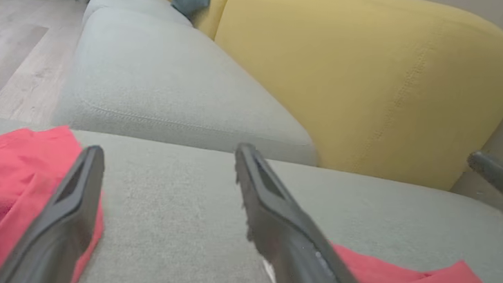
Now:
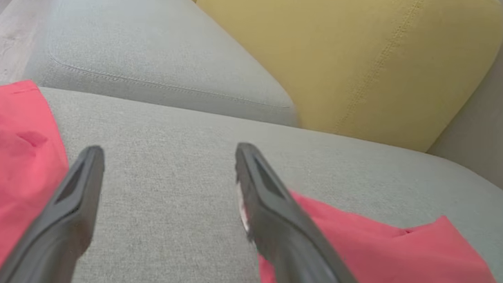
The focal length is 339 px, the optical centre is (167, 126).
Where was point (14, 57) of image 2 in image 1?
[42, 94]
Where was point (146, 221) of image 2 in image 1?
[173, 262]
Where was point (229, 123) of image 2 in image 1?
hidden
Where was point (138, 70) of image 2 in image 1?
[161, 111]
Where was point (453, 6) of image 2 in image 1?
[467, 48]
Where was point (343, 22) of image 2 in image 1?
[359, 63]
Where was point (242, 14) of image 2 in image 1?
[260, 52]
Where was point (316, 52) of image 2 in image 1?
[334, 91]
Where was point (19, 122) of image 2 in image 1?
[59, 168]
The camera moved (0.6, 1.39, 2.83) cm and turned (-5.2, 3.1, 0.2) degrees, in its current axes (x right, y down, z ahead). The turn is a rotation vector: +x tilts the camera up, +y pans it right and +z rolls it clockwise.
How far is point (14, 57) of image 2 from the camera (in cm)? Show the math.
Same point in image 1: (42, 94)
Lens distortion: small
Without the rotation = (42, 94) rotated by (5.2, -3.1, -0.2) degrees = (19, 62)
Disparity in x = 19 − 14 = 5 px, too small to triangulate
Depth by eye ≈ 127.9 cm
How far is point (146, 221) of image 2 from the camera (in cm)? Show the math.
Same point in image 1: (173, 262)
Lens distortion: small
Without the rotation = (173, 262) rotated by (5.2, -3.1, -0.2) degrees = (155, 228)
Disparity in x = 155 − 146 = 9 px, too small to triangulate
Depth by eye ≈ 25.5 cm
